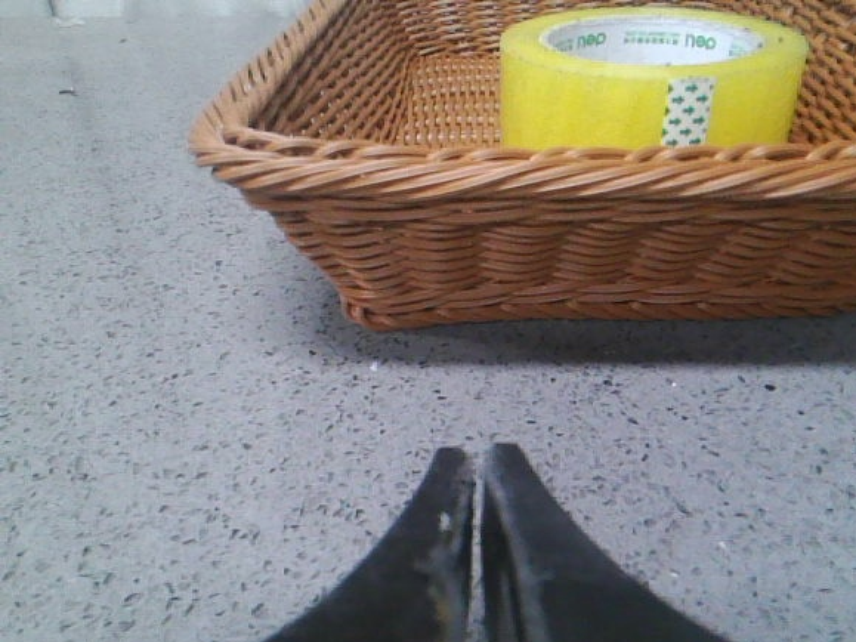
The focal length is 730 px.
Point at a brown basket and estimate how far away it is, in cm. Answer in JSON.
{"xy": [688, 244], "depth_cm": 19.6}
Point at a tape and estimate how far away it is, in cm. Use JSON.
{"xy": [615, 77], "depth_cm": 23.5}
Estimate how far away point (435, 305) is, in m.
0.223
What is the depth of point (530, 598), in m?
0.069
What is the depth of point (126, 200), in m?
0.318
